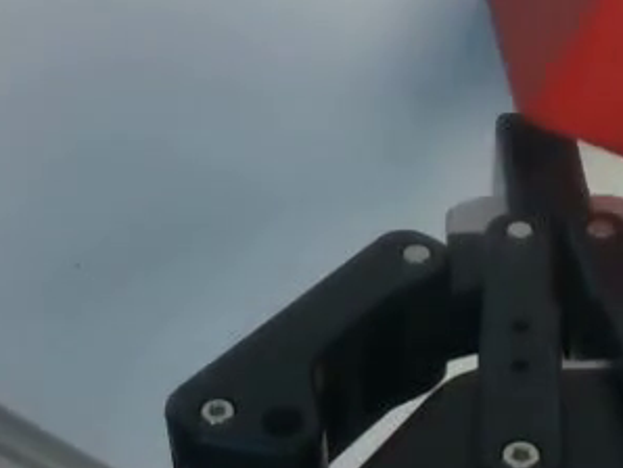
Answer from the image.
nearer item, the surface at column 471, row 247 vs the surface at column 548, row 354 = the surface at column 548, row 354
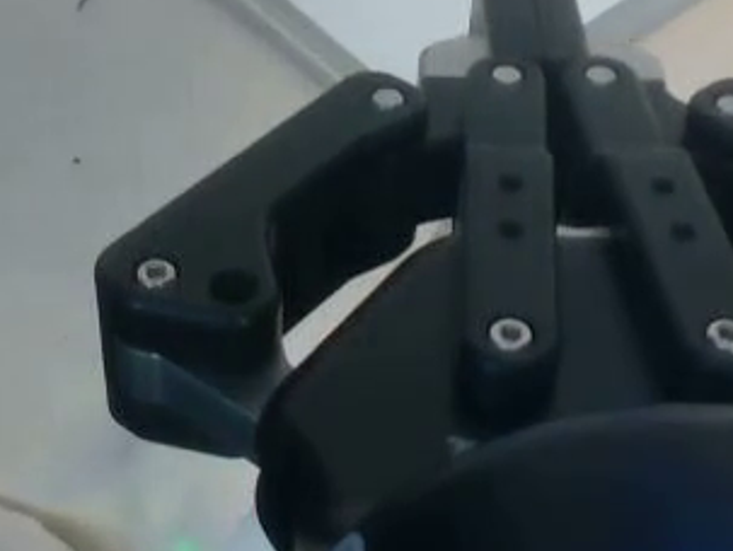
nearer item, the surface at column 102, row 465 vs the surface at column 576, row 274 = the surface at column 576, row 274
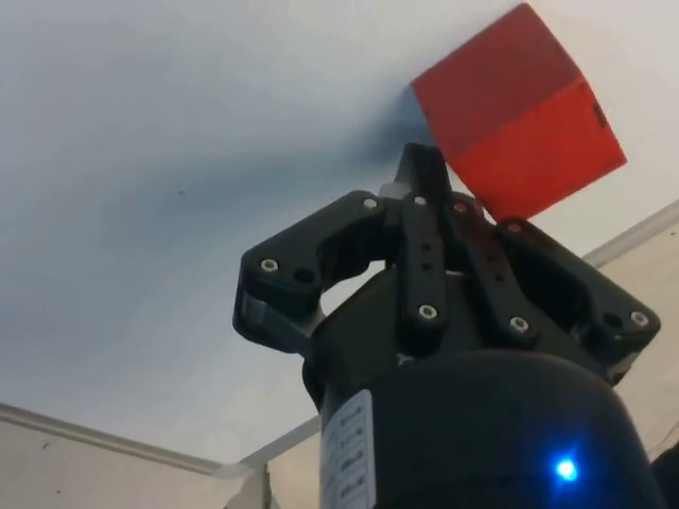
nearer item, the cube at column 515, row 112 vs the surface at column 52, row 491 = the cube at column 515, row 112
